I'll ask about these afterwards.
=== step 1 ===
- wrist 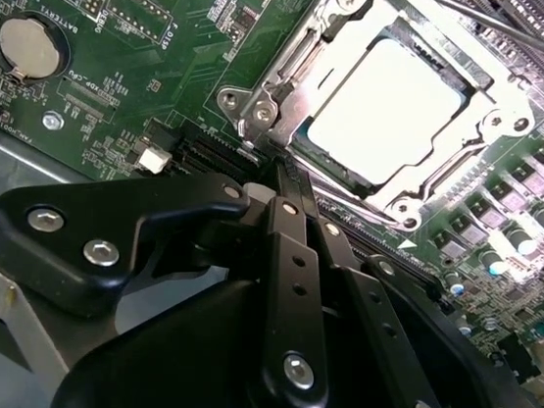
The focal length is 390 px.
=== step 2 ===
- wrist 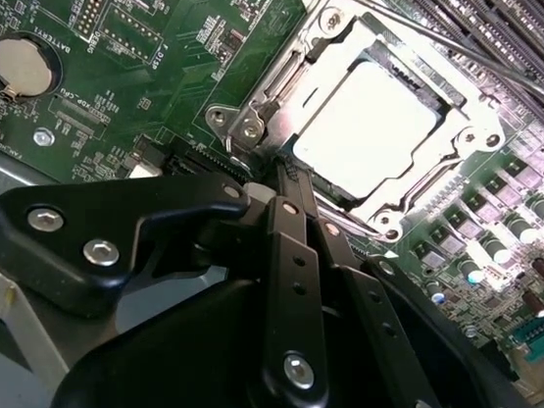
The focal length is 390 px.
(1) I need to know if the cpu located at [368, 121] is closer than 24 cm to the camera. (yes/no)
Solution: yes
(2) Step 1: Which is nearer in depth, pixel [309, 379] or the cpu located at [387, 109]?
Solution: pixel [309, 379]
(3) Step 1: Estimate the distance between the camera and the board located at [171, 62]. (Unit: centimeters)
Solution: 13.8 cm
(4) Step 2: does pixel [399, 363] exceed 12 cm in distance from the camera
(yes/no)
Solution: no
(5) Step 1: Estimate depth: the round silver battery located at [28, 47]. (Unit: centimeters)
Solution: 12.9 cm
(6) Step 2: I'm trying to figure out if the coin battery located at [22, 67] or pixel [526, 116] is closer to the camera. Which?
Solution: the coin battery located at [22, 67]
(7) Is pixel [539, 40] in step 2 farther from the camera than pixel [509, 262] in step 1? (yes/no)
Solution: no
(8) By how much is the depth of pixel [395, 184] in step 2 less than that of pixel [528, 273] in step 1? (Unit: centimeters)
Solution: 3.0 cm
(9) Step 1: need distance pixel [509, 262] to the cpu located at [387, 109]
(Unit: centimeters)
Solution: 10.7 cm
